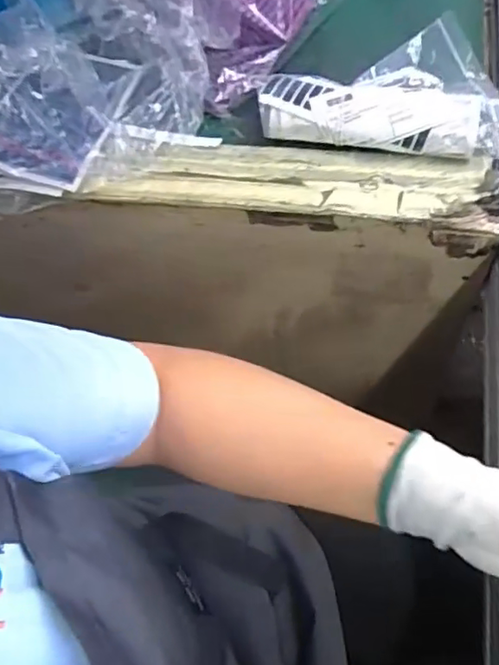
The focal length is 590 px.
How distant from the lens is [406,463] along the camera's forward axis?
0.28 m

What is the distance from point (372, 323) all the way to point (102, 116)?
321 millimetres

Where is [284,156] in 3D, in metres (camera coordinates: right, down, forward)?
(0.034, -0.154, 0.531)

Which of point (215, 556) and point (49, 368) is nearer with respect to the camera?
point (49, 368)

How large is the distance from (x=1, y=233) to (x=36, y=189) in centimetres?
8.7

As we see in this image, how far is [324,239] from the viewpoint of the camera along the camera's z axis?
526 millimetres

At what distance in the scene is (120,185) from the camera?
0.53 meters

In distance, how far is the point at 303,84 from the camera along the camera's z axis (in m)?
0.52

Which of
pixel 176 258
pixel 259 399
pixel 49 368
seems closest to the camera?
pixel 49 368

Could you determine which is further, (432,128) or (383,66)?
(383,66)

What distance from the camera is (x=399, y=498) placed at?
290 millimetres

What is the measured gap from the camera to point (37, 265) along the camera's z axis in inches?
25.13

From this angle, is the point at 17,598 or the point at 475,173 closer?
the point at 17,598

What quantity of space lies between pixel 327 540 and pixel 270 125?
0.38m

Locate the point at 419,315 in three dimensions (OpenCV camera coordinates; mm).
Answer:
(178, -17, 592)

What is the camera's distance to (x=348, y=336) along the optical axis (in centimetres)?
65.1

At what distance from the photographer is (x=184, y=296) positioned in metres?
0.65

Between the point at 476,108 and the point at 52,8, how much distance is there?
38.8 cm

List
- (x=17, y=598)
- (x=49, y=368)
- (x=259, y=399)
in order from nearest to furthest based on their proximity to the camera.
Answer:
(x=17, y=598), (x=49, y=368), (x=259, y=399)

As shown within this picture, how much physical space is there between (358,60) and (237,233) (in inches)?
7.88

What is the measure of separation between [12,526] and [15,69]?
400 millimetres

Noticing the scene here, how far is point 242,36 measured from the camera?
0.57 m

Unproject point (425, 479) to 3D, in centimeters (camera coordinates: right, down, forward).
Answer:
(8.8, 7.3, 27.8)
